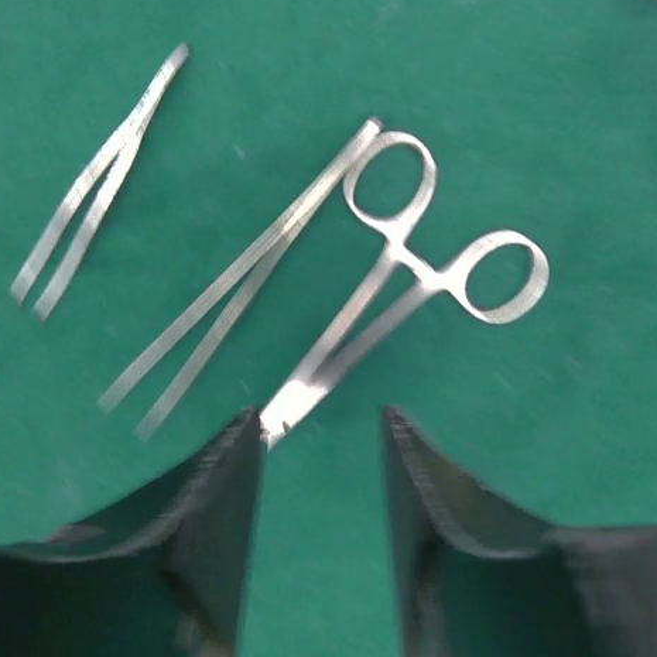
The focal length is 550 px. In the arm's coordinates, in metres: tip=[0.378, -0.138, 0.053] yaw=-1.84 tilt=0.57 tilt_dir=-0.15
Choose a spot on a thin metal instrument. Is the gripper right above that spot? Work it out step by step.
Thin metal instrument: pixel (321, 370)
Where the gripper would land: (336, 367)
Error right in the image: about -0.006 m
Error up in the image: about -0.002 m
Image right, in the arm's axes = (cos(yaw), sin(yaw)) = (cos(-1.84), sin(-1.84)) = (-0.266, -0.964)
Image up, in the arm's axes = (-sin(yaw), cos(yaw)) = (0.964, -0.266)
Move = error right * image right + error up * image up = -0.006 * (-0.266, -0.964) + (-0.002) * (0.964, -0.266) = (0.000, 0.006) m
New position = tip + move = (0.378, -0.138) + (0.000, 0.006) = (0.378, -0.132) m
Distance to move = sqrt(0.000^2 + 0.006^2) = 0.006 m
Lined up (within 0.02 m)? 0.006 < 0.02, so yes
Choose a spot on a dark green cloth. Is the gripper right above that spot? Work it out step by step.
Dark green cloth: pixel (581, 109)
Where the gripper would land: (336, 367)
Error right in the image: about 0.069 m
Error up in the image: about 0.080 m
Image right, in the arm's axes = (cos(yaw), sin(yaw)) = (cos(-1.84), sin(-1.84)) = (-0.266, -0.964)
Image up, in the arm's axes = (-sin(yaw), cos(yaw)) = (0.964, -0.266)
Move = error right * image right + error up * image up = 0.069 * (-0.266, -0.964) + 0.080 * (0.964, -0.266) = (0.059, -0.088) m
New position = tip + move = (0.378, -0.138) + (0.059, -0.088) = (0.437, -0.226) m
Distance to move = sqrt(0.059^2 + (-0.088)^2) = 0.106 m
Lined up (within 0.02 m)? 0.106 >= 0.02, so no
